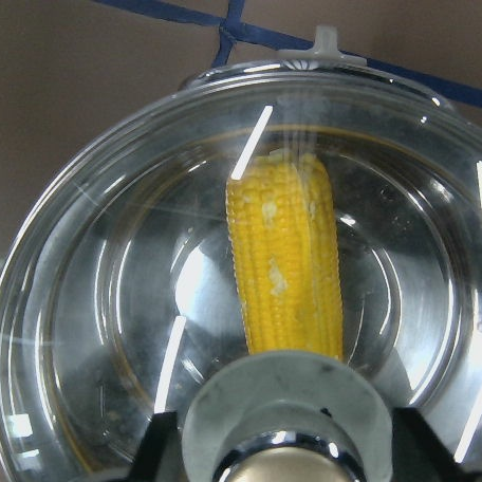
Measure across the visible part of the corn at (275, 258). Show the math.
Real size ≈ 5.0 cm
Edges: (233, 262), (337, 253)
Size in pixels = √((337 − 233)² + (262 − 253)²) = 104 px
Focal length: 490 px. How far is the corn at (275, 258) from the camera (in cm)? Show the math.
Depth = focal length × real size / size in pixels = 490 × 5.0 / 104 = 23.6 cm
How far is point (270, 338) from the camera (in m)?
0.234
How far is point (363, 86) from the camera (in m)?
0.172
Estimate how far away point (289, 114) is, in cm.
18.3
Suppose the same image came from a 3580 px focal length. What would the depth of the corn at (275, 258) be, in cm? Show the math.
Depth = focal length × real size / size in pixels = 3580 × 5.0 / 104 = 172.1 cm
